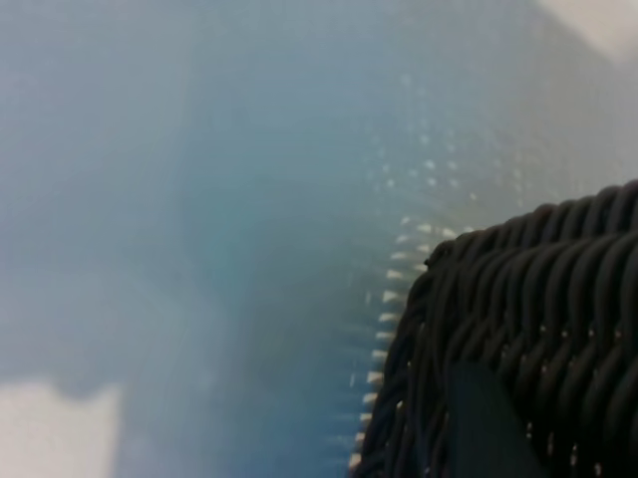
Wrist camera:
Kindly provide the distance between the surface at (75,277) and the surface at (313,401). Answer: 6.8 cm
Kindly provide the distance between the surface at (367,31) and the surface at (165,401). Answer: 10.6 cm
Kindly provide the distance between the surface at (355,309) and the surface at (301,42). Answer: 7.1 cm
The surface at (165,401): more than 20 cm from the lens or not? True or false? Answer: false
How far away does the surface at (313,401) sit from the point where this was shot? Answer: 13.5 cm
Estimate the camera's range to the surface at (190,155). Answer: 11.1 cm
